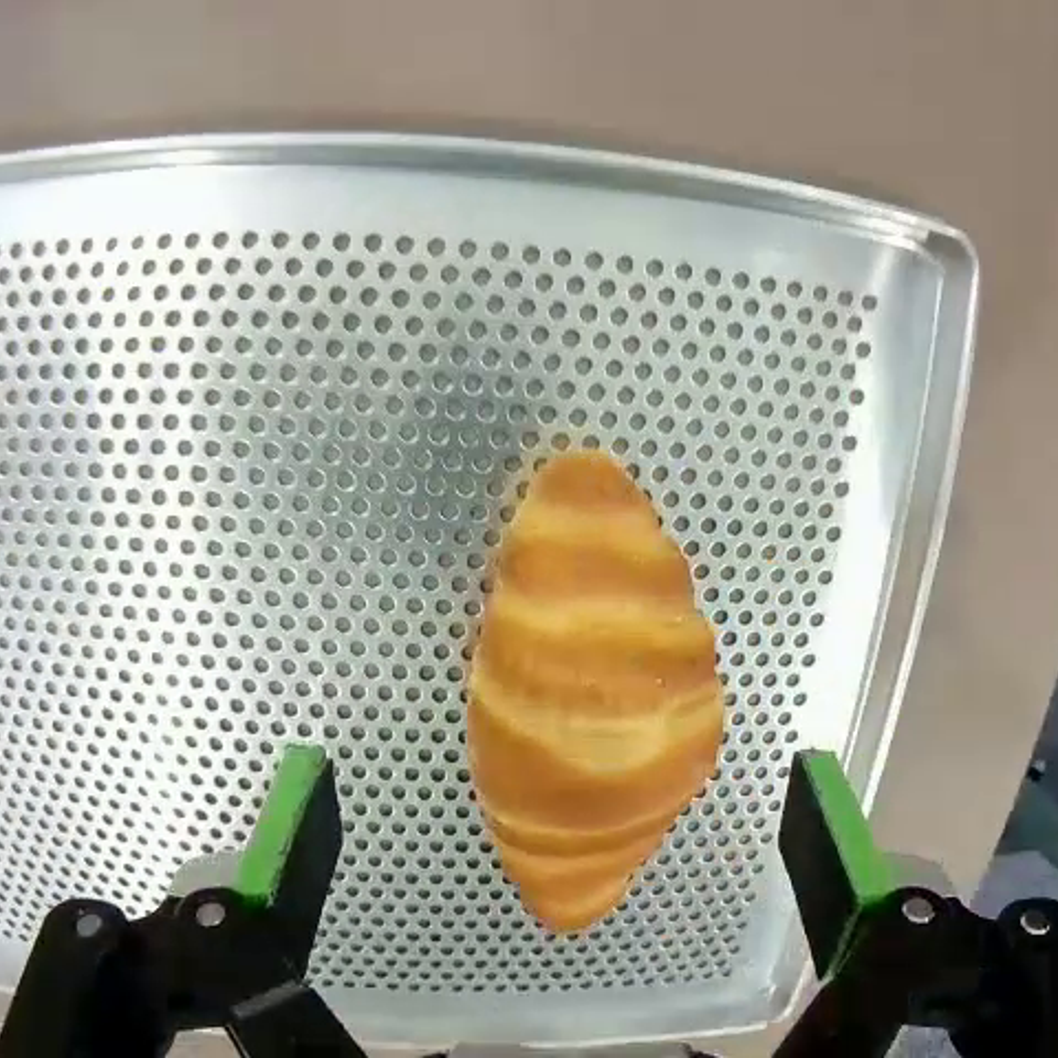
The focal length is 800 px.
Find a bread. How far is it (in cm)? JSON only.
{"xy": [591, 682], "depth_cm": 18.4}
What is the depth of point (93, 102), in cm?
16.9
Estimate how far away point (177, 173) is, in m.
0.178
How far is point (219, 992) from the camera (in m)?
0.079
